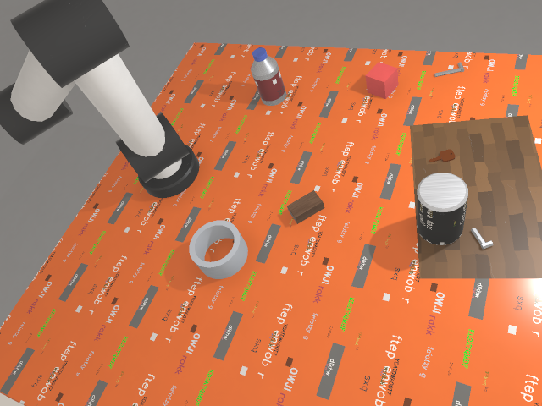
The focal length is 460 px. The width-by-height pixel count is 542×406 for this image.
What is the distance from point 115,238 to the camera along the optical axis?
3.146 ft

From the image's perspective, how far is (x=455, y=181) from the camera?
69.8cm

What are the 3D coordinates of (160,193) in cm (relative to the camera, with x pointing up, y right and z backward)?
(2.1, -23.4, -96.8)

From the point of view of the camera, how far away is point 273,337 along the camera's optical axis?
749 millimetres

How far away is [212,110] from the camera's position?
43.66 inches

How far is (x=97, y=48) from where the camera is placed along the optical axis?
60.7 centimetres

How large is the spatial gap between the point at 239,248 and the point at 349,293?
8.13 inches

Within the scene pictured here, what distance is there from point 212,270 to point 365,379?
312mm

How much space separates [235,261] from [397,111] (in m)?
0.46

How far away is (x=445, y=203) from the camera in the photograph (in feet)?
2.24

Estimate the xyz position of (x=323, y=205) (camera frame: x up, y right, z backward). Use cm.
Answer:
(-0.6, 9.8, -85.7)

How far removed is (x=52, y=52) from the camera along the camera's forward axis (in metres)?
0.58

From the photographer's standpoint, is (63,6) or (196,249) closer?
(63,6)

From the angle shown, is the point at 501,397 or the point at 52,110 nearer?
the point at 501,397

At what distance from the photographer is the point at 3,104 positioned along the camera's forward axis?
82.6 cm

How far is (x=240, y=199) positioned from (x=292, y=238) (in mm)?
152

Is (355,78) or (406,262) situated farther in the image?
(355,78)
